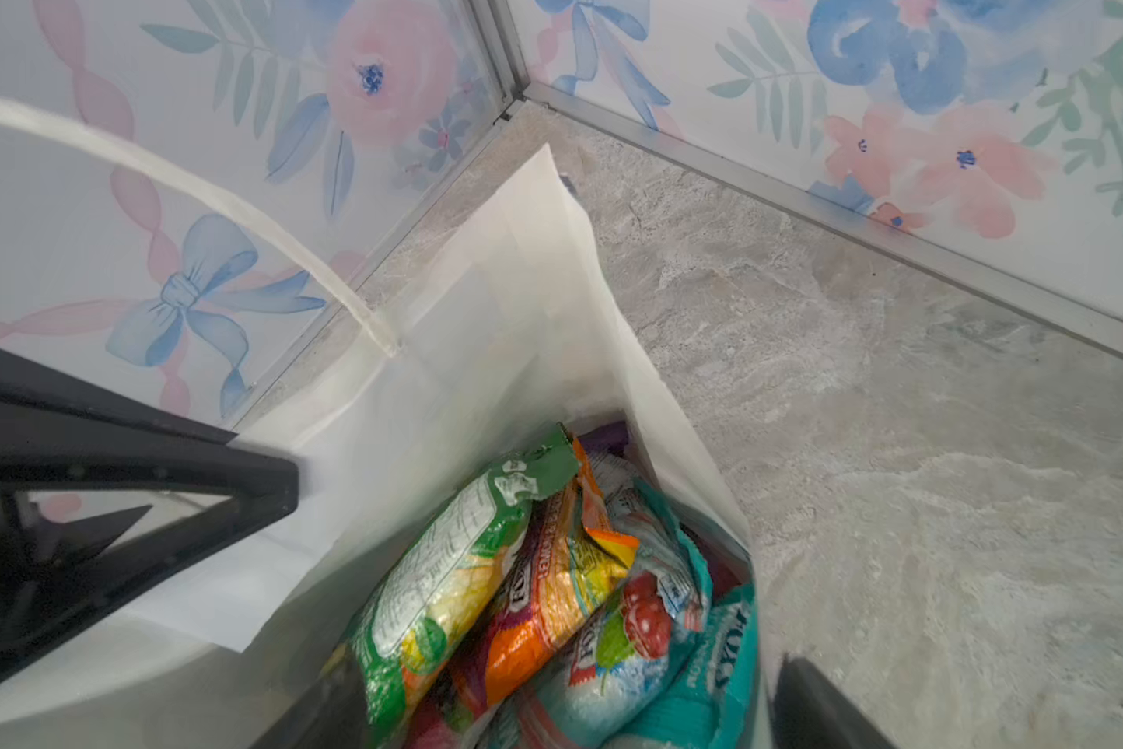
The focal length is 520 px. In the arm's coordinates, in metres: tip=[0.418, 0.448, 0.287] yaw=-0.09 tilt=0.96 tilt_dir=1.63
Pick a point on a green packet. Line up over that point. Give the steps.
Green packet: pixel (412, 623)
Where the gripper would land: (632, 681)
Error right in the picture ≈ -0.068 m
Error up in the picture ≈ 0.017 m
Picture right, in the arm's axes = (cos(yaw), sin(yaw)) = (cos(-0.09), sin(-0.09)) = (0.996, -0.090)
Picture up, in the arm's axes = (-sin(yaw), cos(yaw)) = (0.090, 0.996)
Move = error right × picture right + error up × picture up = -0.068 × (0.996, -0.090) + 0.017 × (0.090, 0.996) = (-0.066, 0.023) m
New position = tip + move = (0.418, 0.448) + (-0.066, 0.023) = (0.352, 0.471) m
Distance to move = √((-0.066)² + 0.023²) = 0.070 m
Lined up before moving (within 0.02 m)? 0.070 ≥ 0.02, so no
